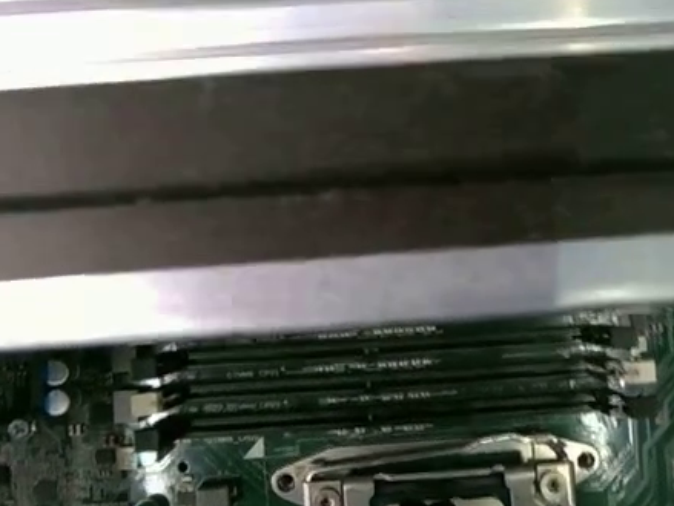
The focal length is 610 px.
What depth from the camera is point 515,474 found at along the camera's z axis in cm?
17.8

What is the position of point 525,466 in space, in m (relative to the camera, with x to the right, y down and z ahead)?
(0.058, 0.065, 0.180)

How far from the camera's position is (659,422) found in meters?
0.184

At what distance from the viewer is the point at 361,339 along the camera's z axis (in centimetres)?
18.8

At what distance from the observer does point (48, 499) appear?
0.631 ft

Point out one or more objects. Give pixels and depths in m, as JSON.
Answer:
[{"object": "memory modules", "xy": [379, 373], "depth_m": 0.188}]

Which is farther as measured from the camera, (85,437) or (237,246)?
(85,437)

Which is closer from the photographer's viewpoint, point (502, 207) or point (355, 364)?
point (502, 207)

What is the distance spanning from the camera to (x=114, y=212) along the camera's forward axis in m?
0.044

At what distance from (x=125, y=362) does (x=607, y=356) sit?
0.147 meters

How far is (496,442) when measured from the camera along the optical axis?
184mm

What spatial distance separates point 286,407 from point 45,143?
156mm

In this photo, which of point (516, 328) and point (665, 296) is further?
point (516, 328)

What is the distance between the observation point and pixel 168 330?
0.143 feet

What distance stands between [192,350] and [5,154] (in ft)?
0.501

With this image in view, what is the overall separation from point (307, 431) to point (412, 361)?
0.129 ft

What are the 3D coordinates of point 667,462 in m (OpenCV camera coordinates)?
(0.105, 0.066, 0.183)

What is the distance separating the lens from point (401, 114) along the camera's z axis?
0.042 metres
